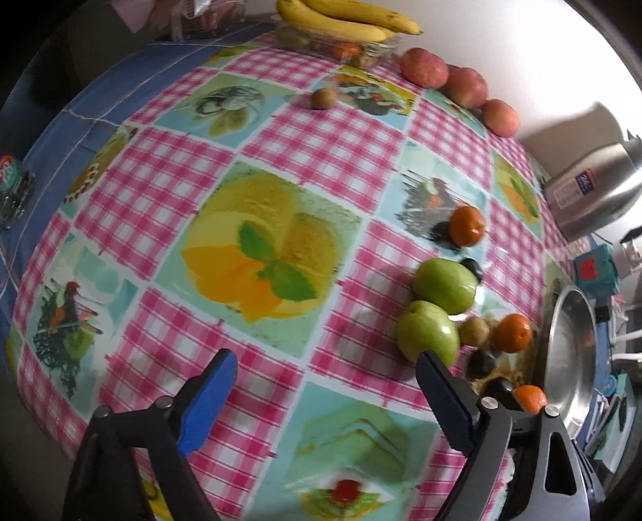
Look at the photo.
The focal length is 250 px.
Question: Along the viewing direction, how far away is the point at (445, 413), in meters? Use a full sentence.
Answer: The camera is separated from the point at (445, 413) by 0.081 m.

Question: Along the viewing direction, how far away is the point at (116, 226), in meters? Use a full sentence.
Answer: The camera is separated from the point at (116, 226) by 0.142 m.

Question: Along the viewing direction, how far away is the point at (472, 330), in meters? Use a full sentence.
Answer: The camera is separated from the point at (472, 330) by 0.164 m.

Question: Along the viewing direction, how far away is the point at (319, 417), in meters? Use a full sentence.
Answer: The camera is separated from the point at (319, 417) by 0.142 m.

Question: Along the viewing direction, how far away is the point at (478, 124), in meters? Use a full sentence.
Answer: The camera is separated from the point at (478, 124) by 0.288 m.

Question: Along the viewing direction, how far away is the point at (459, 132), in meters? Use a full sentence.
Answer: The camera is separated from the point at (459, 132) by 0.254 m.

